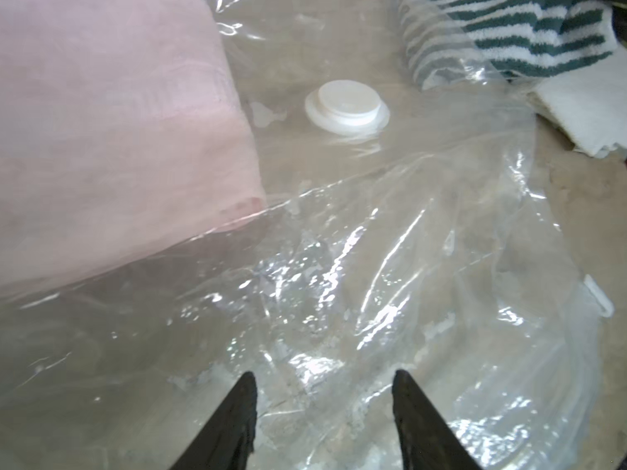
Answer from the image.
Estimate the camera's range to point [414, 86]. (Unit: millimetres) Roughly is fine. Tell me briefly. 282 mm from the camera.
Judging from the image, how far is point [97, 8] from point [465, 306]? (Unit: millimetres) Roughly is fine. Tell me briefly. My estimate is 320 mm.
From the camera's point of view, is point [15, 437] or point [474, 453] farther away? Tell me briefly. Point [474, 453] is the more distant one.
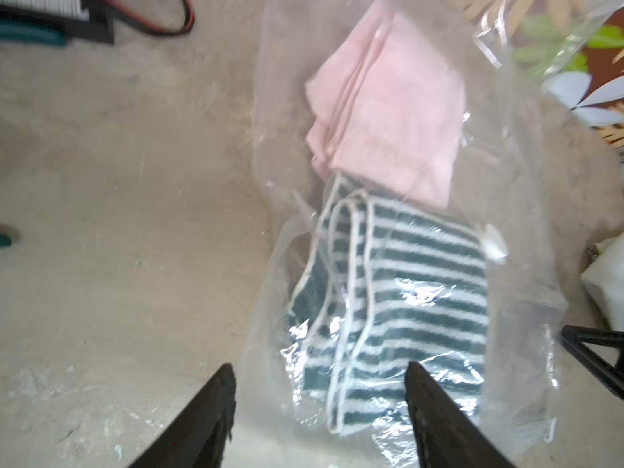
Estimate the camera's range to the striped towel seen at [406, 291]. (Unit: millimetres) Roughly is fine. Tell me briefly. 218 mm from the camera.
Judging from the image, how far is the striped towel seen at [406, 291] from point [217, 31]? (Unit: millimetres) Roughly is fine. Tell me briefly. My estimate is 274 mm.
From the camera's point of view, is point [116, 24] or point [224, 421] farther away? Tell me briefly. Point [116, 24] is the more distant one.
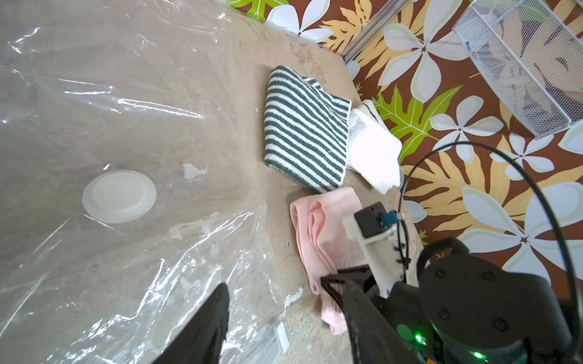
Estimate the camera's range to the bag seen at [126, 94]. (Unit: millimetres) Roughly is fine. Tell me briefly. 250 mm from the camera.
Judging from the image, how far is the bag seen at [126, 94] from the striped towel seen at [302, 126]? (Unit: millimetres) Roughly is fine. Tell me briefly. My estimate is 261 mm.
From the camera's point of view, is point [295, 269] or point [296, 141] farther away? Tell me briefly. Point [296, 141] is the more distant one.
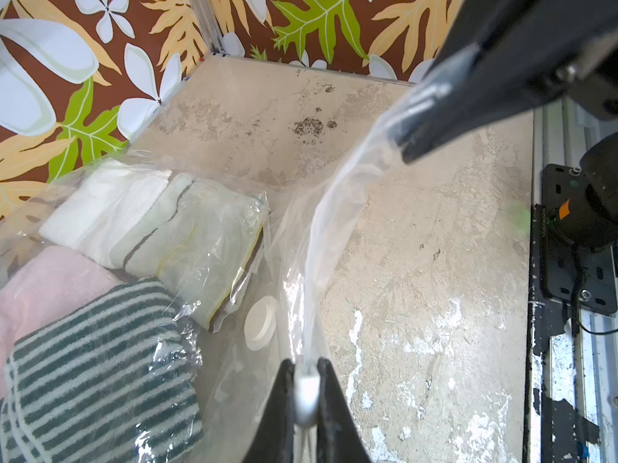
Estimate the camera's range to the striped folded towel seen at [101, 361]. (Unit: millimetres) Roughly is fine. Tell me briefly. 285 mm from the camera.
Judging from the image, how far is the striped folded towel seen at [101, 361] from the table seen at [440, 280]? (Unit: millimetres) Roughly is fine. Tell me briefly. My estimate is 411 mm.
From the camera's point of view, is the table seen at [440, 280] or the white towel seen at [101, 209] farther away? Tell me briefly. The white towel is the more distant one.
